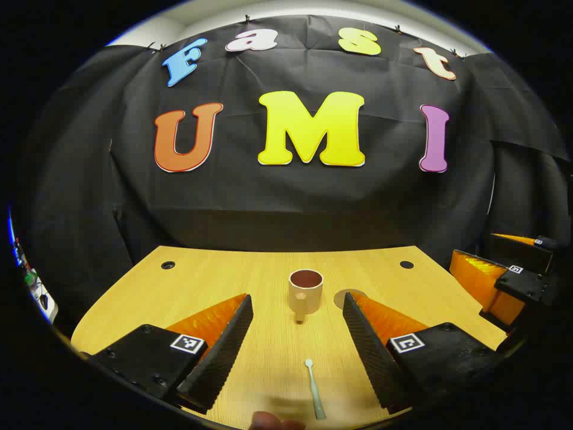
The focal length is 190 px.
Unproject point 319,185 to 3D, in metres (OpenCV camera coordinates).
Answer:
(0.104, -0.107, 0.594)

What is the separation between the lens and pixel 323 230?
0.604m

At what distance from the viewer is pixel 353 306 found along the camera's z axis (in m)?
0.116

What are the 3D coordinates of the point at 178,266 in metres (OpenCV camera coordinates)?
(-0.312, 0.164, 0.465)

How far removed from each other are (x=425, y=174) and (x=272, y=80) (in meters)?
0.700

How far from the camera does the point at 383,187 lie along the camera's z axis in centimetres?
58.9

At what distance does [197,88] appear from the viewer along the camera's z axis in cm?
56.2

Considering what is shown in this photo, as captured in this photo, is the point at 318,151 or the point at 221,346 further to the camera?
the point at 318,151

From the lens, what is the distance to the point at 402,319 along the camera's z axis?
87 mm

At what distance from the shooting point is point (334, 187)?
1.955ft

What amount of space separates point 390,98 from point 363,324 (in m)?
0.843

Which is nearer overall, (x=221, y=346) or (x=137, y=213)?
(x=221, y=346)

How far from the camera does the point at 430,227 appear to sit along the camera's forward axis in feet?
1.821

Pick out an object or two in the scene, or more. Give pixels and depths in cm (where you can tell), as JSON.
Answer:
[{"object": "wooden desktop", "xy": [255, 280], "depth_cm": 43.4}, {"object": "cup", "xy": [305, 292], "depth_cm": 29.6}, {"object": "coaster", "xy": [339, 300], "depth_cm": 35.8}, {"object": "toothbrush", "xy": [314, 388]}]

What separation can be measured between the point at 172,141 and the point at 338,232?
714mm

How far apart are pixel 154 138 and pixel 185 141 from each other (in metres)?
0.176

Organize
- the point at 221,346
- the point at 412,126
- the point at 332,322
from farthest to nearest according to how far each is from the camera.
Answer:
the point at 412,126 > the point at 332,322 > the point at 221,346

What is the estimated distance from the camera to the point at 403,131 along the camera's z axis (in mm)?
558
